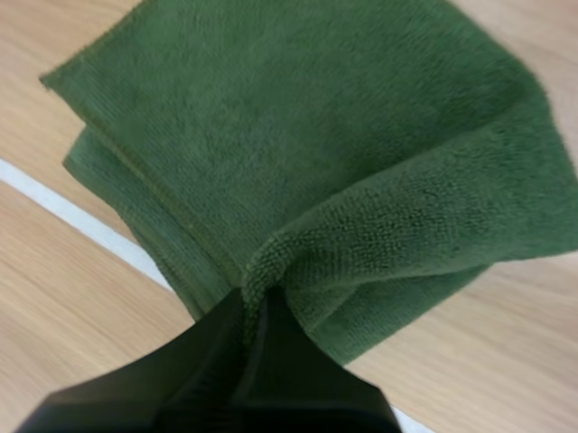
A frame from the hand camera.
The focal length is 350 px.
**Estimate the camera's range to pixel (330,142). Report lengths in meters.**
about 0.160 m

**What's the range from the camera to pixel (519,244)? Report lengths in meters.**
about 0.132 m

**Which is closer to the camera if you compare pixel (396,358) and pixel (286,369)?**
pixel (286,369)

**How far is pixel (36,363) located from pixel (304,133)? Report lengths in meters.**
about 0.206 m

**Is pixel (36,363) less than 0.1 m from the camera?**
no

**How far is pixel (286,369) away from pixel (275,19)? Report lengths in meters.**
about 0.154 m

**Tell me the distance between the camera and pixel (275,19). Report lengths in meters.**
about 0.163 m

